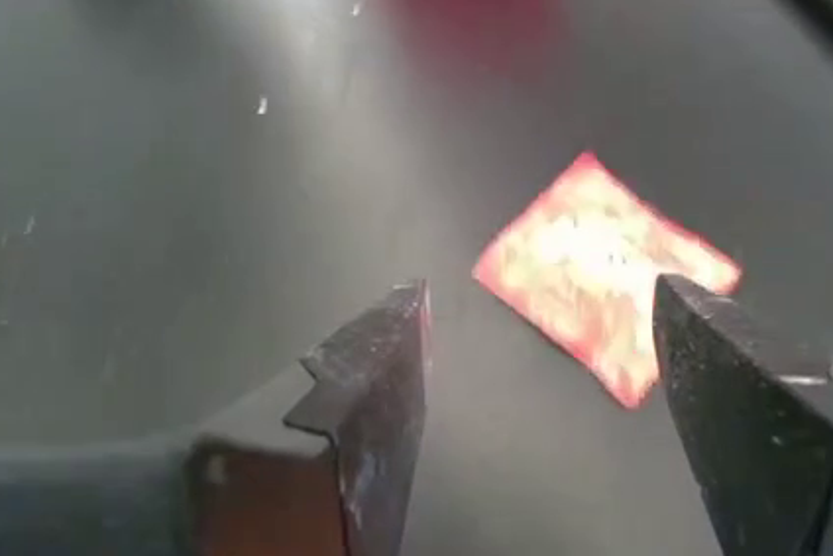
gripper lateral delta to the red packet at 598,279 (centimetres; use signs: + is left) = -3.9
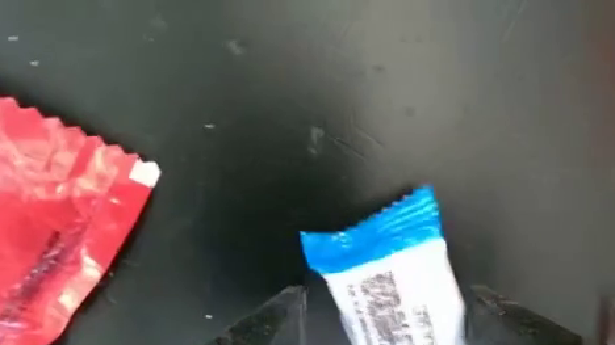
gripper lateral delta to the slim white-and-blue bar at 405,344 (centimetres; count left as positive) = -0.3
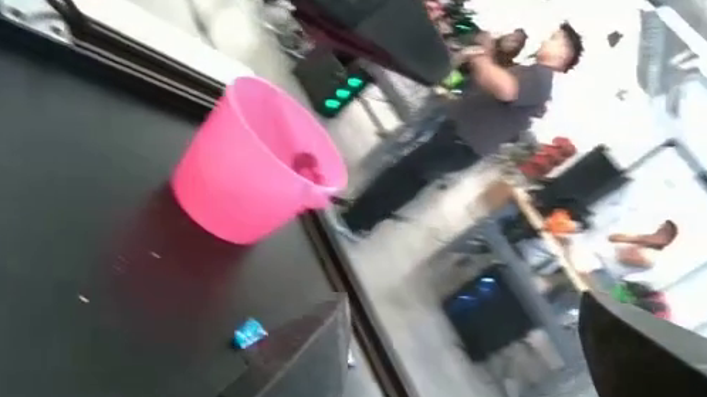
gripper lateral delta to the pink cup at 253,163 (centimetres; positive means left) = 15.4
